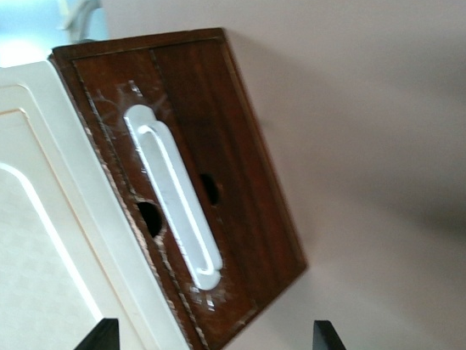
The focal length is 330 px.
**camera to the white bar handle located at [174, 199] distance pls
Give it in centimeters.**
about 34 centimeters

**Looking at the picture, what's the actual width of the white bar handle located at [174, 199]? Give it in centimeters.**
about 4 centimeters

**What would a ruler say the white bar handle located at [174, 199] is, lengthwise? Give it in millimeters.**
about 208 millimeters

